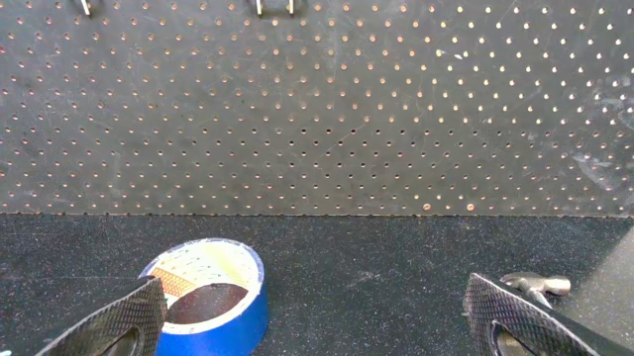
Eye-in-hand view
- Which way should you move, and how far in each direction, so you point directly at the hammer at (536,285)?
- 0.187 metres right and 0.135 metres down
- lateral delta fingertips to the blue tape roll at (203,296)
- 0.100 metres left
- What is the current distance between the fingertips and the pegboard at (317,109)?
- about 0.250 metres
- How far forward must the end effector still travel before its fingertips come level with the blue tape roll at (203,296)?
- about 0.126 metres
